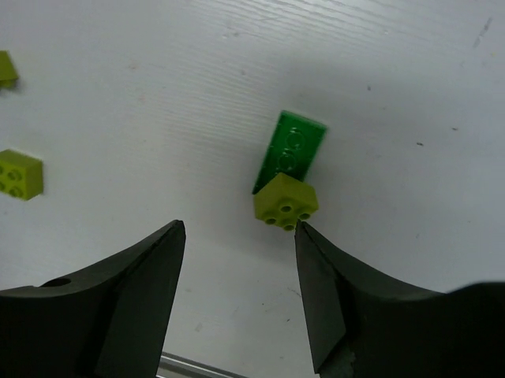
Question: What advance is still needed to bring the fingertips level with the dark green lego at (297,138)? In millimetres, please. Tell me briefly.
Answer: 80 millimetres or so.

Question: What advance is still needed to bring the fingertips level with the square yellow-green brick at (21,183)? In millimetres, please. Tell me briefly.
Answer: 82 millimetres or so.

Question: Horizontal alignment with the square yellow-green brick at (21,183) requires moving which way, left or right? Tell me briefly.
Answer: It's left for the square yellow-green brick at (21,183).

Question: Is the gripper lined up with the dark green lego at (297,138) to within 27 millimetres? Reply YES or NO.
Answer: NO

